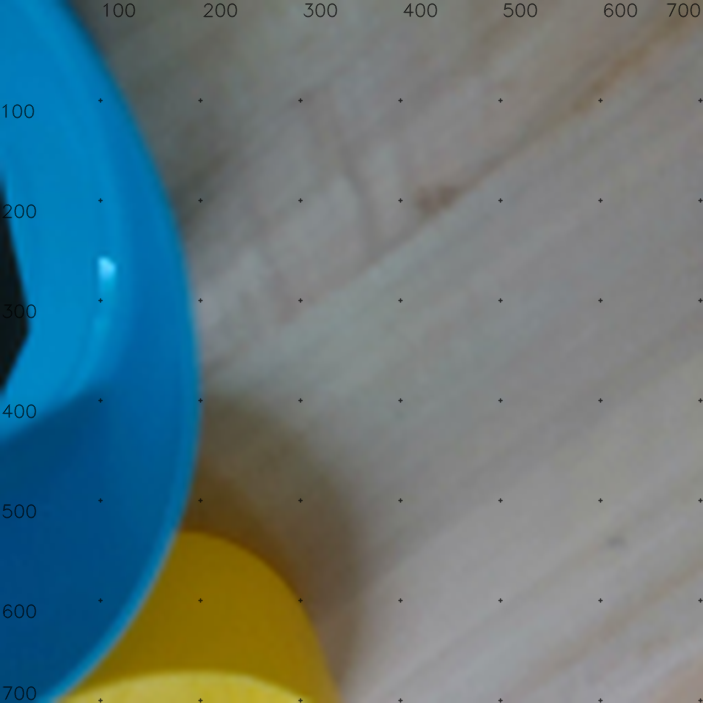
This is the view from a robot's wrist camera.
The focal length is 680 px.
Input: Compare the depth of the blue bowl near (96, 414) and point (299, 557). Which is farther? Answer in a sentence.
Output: It would be point (299, 557).
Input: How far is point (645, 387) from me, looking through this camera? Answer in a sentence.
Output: The camera is 20.7 centimetres from point (645, 387).
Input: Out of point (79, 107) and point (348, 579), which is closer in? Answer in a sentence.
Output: I'd say point (79, 107).
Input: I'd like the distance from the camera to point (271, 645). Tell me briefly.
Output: Looks like 15.9 centimetres.
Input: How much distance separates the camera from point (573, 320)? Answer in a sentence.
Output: The depth is 19.1 centimetres.
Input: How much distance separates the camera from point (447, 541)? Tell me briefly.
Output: Roughly 20.9 centimetres from the viewpoint.
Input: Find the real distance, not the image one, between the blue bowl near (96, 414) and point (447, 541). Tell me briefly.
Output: 11.0 centimetres or so.
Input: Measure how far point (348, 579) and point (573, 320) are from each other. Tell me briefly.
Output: Looks like 8.7 centimetres.
